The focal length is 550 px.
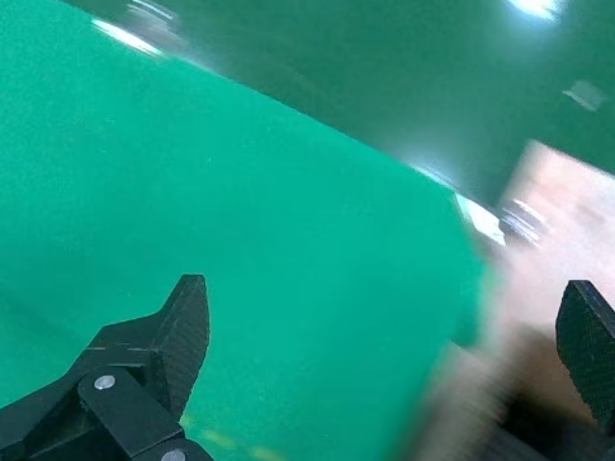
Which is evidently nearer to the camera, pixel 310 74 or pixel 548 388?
pixel 548 388

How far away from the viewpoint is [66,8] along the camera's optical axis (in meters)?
0.764

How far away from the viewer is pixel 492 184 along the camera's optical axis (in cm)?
57.6

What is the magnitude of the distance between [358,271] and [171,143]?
270 mm

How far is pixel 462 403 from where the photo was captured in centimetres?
50.9

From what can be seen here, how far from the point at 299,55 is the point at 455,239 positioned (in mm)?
292

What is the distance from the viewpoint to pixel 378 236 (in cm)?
57.9

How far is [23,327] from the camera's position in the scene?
63.1cm

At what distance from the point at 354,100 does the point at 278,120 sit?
90 mm

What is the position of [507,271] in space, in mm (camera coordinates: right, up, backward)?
(202, -41, -543)

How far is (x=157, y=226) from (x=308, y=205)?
0.566ft

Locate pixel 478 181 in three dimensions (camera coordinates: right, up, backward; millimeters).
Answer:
(182, 52, -580)

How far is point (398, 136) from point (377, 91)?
62 millimetres

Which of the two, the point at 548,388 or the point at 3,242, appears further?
the point at 3,242

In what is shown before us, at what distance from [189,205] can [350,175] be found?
0.184 meters

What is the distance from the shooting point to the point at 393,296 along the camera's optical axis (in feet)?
1.826

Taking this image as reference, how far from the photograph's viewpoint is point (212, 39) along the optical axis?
0.702 metres

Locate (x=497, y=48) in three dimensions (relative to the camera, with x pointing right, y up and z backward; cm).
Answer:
(21.5, 20.6, -62.1)

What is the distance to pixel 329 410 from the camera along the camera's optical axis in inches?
21.04

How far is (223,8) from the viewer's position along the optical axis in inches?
28.05
